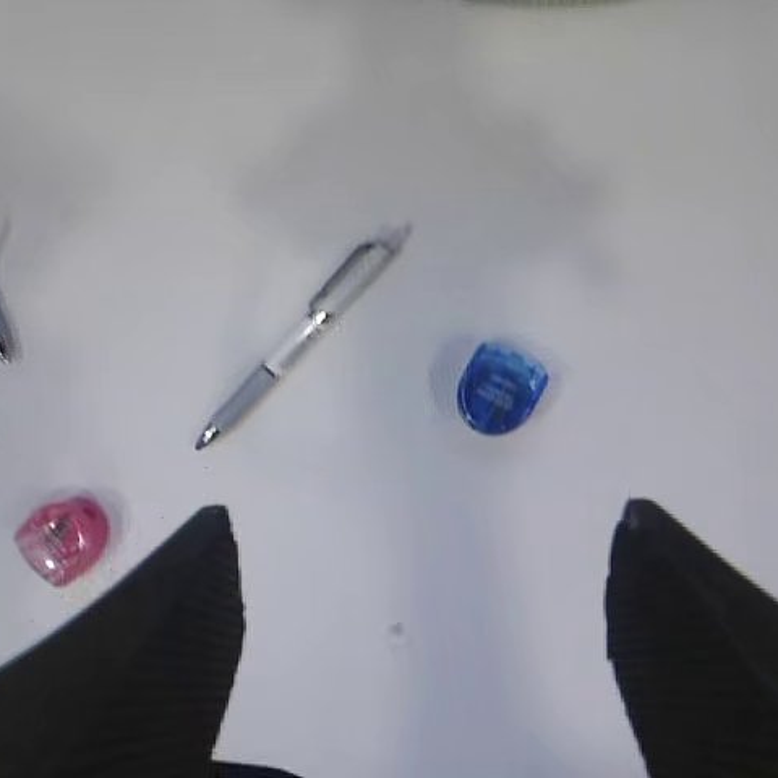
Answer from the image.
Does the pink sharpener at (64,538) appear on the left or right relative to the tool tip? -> Should be left.
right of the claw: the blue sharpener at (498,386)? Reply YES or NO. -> YES
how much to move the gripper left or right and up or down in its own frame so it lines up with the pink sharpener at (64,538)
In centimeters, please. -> Move the gripper 16.9 cm to the left and 16.9 cm down.
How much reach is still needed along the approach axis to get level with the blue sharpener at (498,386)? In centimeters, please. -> Close to 21.9 cm.
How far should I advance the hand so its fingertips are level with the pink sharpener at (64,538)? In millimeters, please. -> The pink sharpener at (64,538): 225 mm.
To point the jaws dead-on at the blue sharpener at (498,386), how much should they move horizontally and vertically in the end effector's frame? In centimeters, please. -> Aligning the claw with the blue sharpener at (498,386) in the end effector's frame takes 4.0 cm to the right and 8.6 cm down.
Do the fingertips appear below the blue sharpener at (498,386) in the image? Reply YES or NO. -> YES.
